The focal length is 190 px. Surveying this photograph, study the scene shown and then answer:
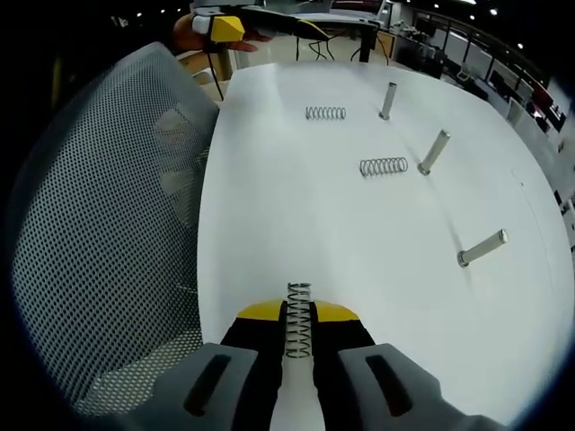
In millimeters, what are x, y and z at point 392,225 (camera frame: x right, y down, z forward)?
(84, 6, 150)

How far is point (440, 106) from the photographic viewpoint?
27.9cm

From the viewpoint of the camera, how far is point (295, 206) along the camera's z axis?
163mm

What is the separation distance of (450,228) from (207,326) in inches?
9.29

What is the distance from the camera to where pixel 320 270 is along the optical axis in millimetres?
136

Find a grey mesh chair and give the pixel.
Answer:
(107, 224)

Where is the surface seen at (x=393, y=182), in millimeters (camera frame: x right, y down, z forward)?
(99, -37, 172)

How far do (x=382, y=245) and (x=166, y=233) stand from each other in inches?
7.69

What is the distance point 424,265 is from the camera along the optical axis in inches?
5.17

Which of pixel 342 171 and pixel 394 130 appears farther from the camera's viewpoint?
pixel 394 130

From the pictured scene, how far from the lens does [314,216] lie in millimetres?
157

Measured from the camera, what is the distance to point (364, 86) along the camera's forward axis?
289 mm

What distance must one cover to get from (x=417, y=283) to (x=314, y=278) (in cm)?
8.6

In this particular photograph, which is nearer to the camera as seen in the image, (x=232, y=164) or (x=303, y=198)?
(x=303, y=198)

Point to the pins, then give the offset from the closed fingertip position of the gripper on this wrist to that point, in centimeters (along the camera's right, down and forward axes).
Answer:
(434, 152), offset (14.0, -13.1, 2.4)

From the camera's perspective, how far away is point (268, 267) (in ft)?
0.455

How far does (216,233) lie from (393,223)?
0.503 feet

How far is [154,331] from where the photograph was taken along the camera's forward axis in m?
0.098

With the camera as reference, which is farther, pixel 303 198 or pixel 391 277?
pixel 303 198
